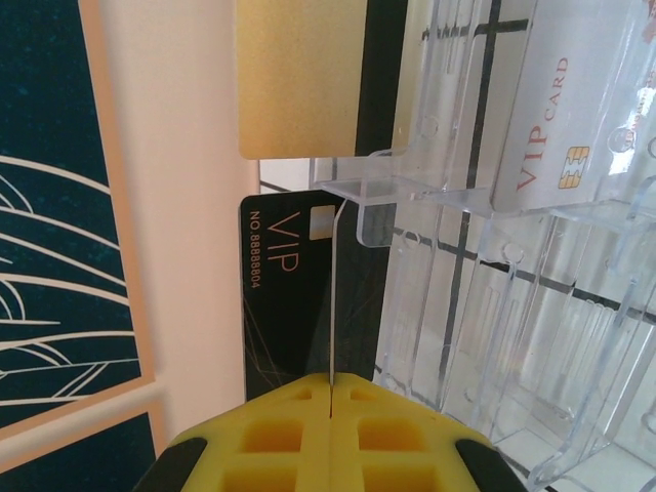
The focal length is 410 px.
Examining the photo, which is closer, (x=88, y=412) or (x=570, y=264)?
(x=570, y=264)

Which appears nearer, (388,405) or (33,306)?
(388,405)

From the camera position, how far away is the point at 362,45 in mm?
109

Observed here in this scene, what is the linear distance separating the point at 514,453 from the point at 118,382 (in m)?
0.32

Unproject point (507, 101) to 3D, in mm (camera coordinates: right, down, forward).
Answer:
(75, -61, 167)

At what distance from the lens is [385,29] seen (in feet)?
0.36

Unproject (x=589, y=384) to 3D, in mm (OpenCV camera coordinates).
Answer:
(108, 56, 164)

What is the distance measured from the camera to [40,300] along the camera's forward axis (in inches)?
11.87

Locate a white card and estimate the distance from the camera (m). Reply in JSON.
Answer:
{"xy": [538, 123], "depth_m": 0.096}

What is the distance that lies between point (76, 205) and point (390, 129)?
0.878 ft

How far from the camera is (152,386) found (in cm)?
38.0

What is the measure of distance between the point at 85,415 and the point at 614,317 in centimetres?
39.4

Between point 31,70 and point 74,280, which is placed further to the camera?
point 74,280

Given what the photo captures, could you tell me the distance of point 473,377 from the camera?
0.21 metres

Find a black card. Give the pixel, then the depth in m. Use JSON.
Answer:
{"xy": [288, 297], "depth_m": 0.132}

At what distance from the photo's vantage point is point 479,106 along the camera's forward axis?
178 millimetres

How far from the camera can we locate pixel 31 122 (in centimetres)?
26.6

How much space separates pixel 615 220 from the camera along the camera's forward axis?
0.465ft

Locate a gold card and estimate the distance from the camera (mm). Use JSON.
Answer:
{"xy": [298, 77], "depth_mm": 106}

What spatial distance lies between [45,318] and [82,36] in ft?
0.67
